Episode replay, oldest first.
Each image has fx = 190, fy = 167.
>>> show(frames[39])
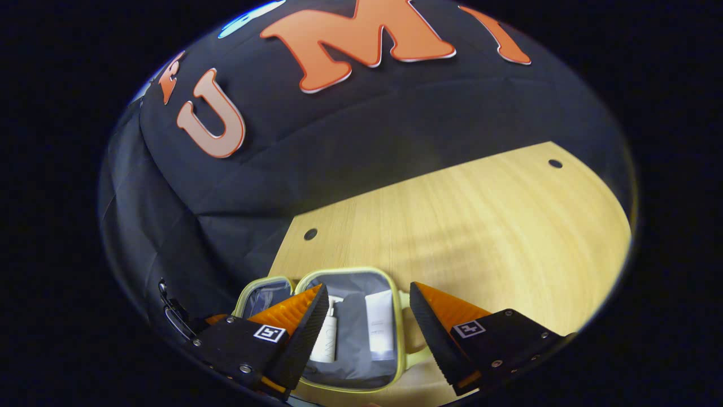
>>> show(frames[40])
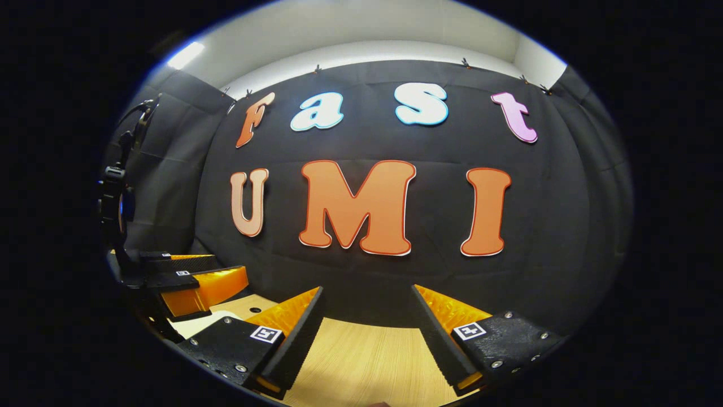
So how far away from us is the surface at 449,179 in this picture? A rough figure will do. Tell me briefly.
0.45 metres.
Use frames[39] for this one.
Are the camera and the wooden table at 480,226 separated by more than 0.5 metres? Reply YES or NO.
NO
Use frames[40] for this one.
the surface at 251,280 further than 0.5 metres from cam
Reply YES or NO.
YES
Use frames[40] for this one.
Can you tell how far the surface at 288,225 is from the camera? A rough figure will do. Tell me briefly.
That's 0.55 metres.
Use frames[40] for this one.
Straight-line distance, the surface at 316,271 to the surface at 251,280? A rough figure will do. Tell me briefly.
Around 0.36 metres.
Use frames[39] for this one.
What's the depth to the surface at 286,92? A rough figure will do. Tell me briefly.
That's 0.29 metres.
